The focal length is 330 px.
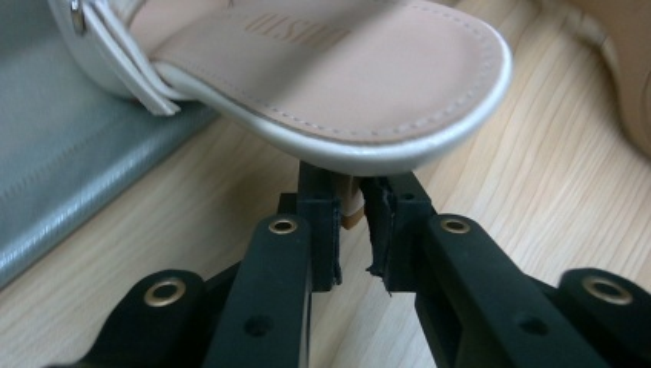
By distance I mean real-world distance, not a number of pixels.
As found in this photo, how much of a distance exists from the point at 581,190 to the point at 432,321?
0.397 ft

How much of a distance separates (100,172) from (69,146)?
19 mm

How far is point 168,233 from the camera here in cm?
12.3

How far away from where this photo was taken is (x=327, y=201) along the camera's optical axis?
0.262 ft

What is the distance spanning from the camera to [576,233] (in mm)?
139

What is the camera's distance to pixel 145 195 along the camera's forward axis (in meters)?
0.13

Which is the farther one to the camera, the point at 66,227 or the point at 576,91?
the point at 576,91

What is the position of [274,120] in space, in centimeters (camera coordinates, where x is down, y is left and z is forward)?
(-1.5, 1.2, 7.6)

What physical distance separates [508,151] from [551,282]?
59mm

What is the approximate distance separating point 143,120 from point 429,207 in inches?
4.75

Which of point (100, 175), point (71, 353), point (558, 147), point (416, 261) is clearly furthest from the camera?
point (558, 147)

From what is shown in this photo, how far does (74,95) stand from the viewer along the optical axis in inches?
5.54

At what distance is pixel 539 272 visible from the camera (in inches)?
5.13

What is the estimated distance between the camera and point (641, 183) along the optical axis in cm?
15.3

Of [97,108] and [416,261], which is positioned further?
[97,108]

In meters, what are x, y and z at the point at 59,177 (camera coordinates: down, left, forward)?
(-0.003, 0.100, 0.125)

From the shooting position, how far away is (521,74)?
17.5cm
